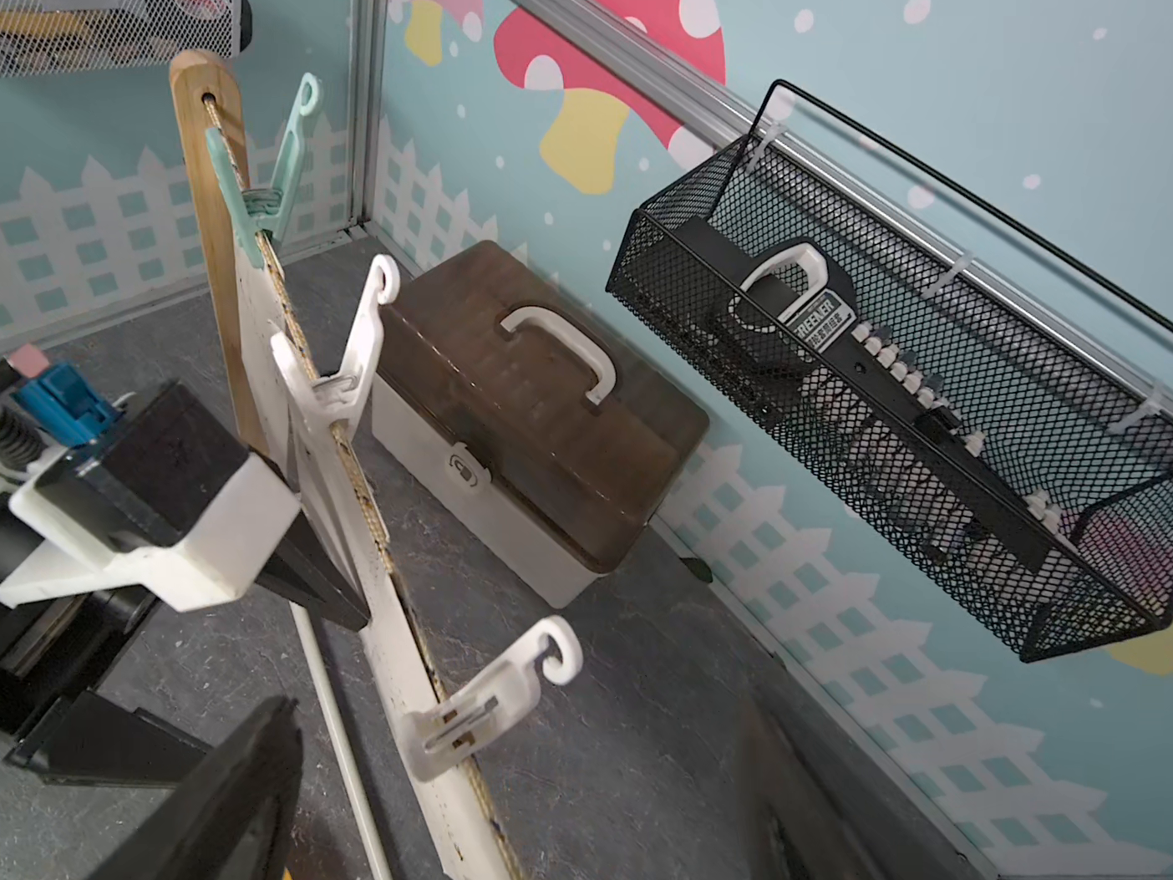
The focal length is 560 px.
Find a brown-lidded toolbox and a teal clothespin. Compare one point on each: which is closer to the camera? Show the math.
Brown-lidded toolbox: pixel (547, 434), depth ≈ 49.9 cm
Teal clothespin: pixel (257, 205), depth ≈ 22.3 cm
Depths: 22.3 < 49.9
Closer to the camera: teal clothespin
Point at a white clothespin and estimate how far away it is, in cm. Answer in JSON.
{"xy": [469, 735], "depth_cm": 14.6}
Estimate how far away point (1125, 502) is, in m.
0.38
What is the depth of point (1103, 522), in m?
0.39
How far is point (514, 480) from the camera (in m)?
0.54
